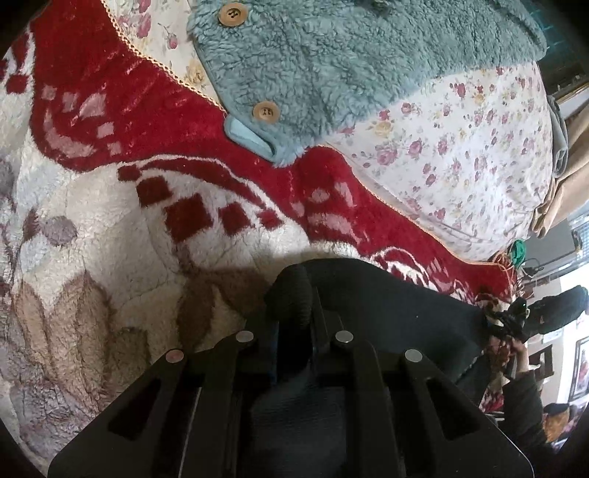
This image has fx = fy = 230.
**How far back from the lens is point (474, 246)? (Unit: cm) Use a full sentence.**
Looking through the camera, point (474, 246) is about 47.0 cm away.

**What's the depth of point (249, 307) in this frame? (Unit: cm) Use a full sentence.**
Point (249, 307) appears at a camera distance of 12.6 cm.

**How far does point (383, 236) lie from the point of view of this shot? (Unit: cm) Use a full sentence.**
The depth of point (383, 236) is 25.9 cm.

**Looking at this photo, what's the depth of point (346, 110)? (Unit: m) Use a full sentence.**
Point (346, 110) appears at a camera distance of 0.191 m.

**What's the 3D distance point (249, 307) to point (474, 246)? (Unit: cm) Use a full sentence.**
From point (249, 307) to point (474, 246) it is 62.7 cm.

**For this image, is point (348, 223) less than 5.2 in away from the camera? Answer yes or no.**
no

